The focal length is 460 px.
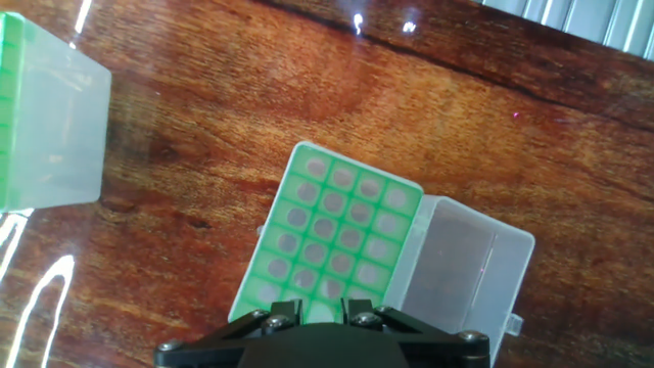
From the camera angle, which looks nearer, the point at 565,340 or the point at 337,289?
the point at 337,289

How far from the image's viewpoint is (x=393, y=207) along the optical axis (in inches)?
11.20

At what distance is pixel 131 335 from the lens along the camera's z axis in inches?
16.31

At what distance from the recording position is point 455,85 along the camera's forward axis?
42.2cm

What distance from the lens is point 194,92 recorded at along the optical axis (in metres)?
0.419

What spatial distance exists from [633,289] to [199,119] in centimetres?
42.2

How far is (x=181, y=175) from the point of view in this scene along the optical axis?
1.369 ft

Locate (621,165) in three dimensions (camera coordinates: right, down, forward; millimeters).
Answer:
(265, -13, 422)

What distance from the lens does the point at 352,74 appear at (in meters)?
0.421

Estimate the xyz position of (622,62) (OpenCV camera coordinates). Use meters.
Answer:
(0.268, -0.107, 0.424)

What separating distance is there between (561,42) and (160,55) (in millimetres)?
364

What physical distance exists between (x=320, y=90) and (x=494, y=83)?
6.24 inches

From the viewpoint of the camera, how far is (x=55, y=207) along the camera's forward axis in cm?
41.5

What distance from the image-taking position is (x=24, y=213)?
1.360 feet

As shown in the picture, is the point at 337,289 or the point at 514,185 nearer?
the point at 337,289

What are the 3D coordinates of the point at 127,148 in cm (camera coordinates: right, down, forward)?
(-18.2, -2.8, 41.7)

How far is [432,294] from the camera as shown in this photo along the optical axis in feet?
1.319

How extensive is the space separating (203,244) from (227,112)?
12.1 centimetres

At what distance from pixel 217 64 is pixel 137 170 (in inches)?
4.69

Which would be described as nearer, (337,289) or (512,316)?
(337,289)

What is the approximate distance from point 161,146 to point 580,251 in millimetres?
390
